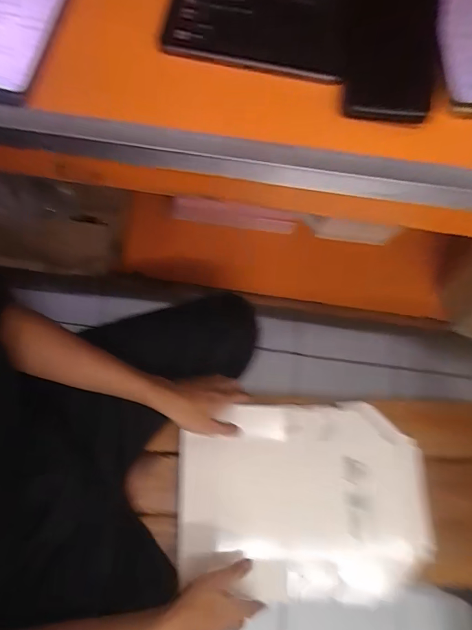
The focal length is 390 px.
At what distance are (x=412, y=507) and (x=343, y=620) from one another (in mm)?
564

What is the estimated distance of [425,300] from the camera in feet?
3.446

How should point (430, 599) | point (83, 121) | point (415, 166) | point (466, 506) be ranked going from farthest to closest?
point (430, 599) > point (466, 506) > point (415, 166) > point (83, 121)

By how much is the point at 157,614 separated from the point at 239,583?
0.559 ft

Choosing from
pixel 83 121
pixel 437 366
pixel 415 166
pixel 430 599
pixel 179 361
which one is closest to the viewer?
pixel 83 121

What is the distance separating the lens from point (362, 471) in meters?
0.613

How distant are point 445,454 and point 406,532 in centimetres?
16.2

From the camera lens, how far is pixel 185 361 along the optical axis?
0.566m

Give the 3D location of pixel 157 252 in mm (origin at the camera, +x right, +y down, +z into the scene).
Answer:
(-192, -135, 916)

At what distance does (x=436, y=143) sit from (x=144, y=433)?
20.08 inches

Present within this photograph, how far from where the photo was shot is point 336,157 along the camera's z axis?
36.0cm

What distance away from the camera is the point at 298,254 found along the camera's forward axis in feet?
3.415

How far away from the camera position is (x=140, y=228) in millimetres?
900

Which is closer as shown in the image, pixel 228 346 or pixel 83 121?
pixel 83 121

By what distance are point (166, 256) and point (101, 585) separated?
2.251 feet

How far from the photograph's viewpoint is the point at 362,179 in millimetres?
358

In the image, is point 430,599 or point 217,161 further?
point 430,599

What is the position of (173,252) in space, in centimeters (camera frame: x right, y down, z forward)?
(-15.5, -13.7, 92.4)

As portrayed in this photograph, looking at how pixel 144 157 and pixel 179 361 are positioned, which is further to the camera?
pixel 179 361

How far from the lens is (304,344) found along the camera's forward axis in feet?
4.027

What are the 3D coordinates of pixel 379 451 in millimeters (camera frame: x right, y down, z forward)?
(223, 225, 631)

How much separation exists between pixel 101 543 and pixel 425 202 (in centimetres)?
54.4

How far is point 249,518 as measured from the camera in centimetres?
57.0
